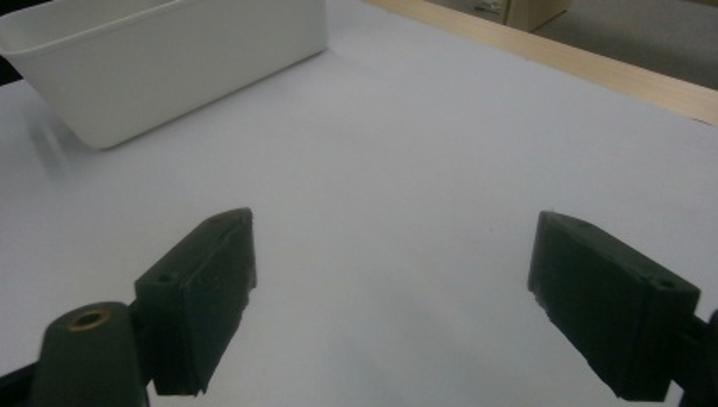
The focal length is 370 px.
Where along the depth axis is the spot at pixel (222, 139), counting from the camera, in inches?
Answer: Roughly 12.7 in
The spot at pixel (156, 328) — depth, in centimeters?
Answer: Roughly 6.5 cm
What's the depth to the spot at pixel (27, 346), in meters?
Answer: Roughly 0.211 m
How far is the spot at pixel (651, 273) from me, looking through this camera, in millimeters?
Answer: Roughly 66 mm
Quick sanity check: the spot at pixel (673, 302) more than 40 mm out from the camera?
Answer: Yes
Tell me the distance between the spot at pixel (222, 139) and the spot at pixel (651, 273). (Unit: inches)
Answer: Roughly 12.4 in
